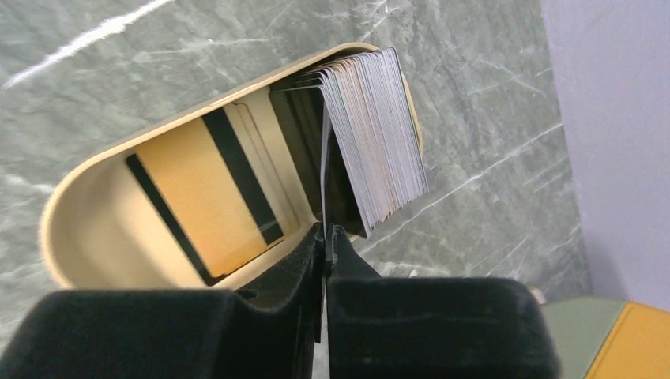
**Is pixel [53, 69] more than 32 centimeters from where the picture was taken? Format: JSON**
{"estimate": false}

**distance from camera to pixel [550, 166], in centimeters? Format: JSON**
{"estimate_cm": 39.0}

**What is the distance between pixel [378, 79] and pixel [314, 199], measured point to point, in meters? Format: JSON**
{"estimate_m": 0.087}

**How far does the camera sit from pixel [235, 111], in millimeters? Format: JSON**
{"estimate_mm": 190}

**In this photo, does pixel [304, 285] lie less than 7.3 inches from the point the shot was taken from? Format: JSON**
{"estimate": true}

